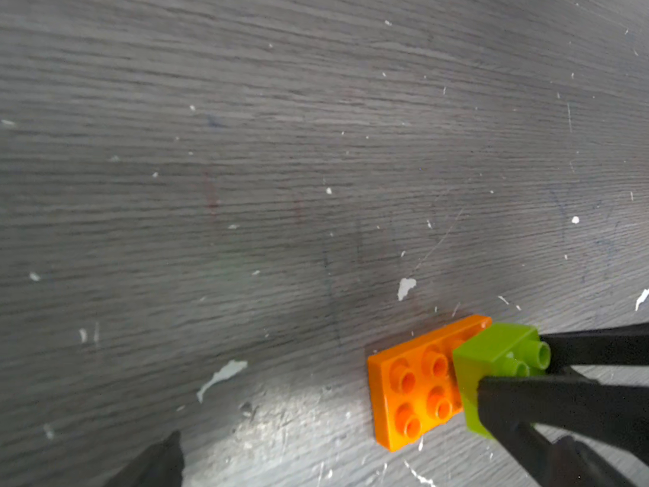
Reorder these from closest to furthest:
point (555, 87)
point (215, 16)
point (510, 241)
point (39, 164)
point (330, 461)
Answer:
point (39, 164) < point (215, 16) < point (330, 461) < point (510, 241) < point (555, 87)

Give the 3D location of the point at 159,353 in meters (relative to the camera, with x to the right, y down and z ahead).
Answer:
(-0.045, 0.028, 0.113)

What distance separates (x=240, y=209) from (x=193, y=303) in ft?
0.096

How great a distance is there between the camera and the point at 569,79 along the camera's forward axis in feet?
0.739

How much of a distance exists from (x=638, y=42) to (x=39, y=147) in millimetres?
369

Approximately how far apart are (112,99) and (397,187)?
0.098 meters

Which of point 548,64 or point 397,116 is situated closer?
point 397,116

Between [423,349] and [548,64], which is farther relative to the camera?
[548,64]

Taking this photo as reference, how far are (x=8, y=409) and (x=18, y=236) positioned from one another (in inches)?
1.46

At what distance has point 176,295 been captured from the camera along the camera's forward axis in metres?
0.115

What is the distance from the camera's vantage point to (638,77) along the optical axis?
27.6cm

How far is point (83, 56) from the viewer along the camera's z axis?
105 mm

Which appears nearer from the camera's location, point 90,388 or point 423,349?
point 90,388

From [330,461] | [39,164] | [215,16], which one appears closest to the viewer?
[39,164]

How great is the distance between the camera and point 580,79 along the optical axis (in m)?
0.231

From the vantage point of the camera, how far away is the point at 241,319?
0.125 meters

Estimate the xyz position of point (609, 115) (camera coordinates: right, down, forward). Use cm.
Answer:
(19.3, -8.1, 25.2)

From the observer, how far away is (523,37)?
201 mm

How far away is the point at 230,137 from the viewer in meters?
0.123

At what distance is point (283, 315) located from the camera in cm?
13.2

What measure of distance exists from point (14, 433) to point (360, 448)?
103 millimetres

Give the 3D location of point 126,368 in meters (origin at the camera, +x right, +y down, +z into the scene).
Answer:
(-0.051, 0.031, 0.109)

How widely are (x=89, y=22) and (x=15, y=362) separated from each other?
79 mm
